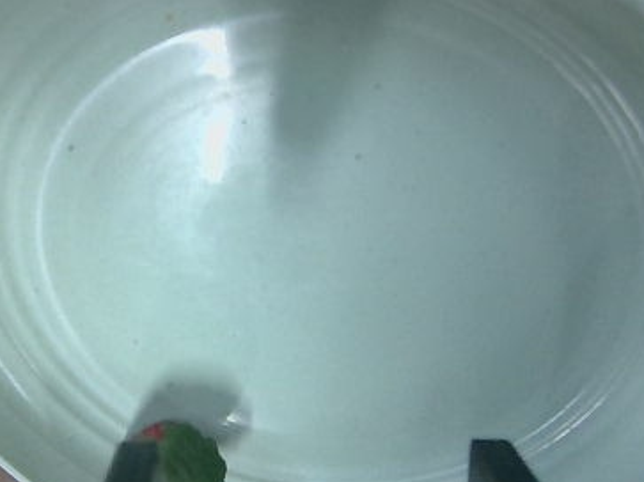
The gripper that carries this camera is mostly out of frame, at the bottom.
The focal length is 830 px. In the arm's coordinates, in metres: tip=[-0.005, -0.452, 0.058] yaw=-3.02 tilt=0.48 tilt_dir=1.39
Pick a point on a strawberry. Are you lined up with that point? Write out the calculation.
Strawberry: pixel (190, 475)
Going straight down, the gripper lands at: (339, 296)
Error right in the image ≈ -0.036 m
Error up in the image ≈ -0.049 m
Image right, in the arm's axes = (cos(yaw), sin(yaw)) = (cos(-3.02), sin(-3.02)) = (-0.993, -0.121)
Image up, in the arm's axes = (-sin(yaw), cos(yaw)) = (0.121, -0.993)
Move = error right × image right + error up × image up = -0.036 × (-0.993, -0.121) + (-0.049) × (0.121, -0.993) = (0.030, 0.053) m
Target = tip + move = (-0.005, -0.452) + (0.030, 0.053) = (0.025, -0.399) m
Length of the move = √(0.030² + 0.053²) = 0.061 m
Lined up (within 0.02 m)? 0.061 ≥ 0.02, so no
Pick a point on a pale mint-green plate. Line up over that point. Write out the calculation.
Pale mint-green plate: pixel (384, 209)
Going straight down, the gripper lands at: (339, 296)
Error right in the image ≈ 0.009 m
Error up in the image ≈ 0.026 m
Image right, in the arm's axes = (cos(yaw), sin(yaw)) = (cos(-3.02), sin(-3.02)) = (-0.993, -0.121)
Image up, in the arm's axes = (-sin(yaw), cos(yaw)) = (0.121, -0.993)
Move = error right × image right + error up × image up = 0.009 × (-0.993, -0.121) + 0.026 × (0.121, -0.993) = (-0.006, -0.027) m
Target = tip + move = (-0.005, -0.452) + (-0.006, -0.027) = (-0.011, -0.479) m
Length of the move = √((-0.006)² + (-0.027)²) = 0.028 m
Lined up already (within 0.02 m)? 0.028 ≥ 0.02, so no
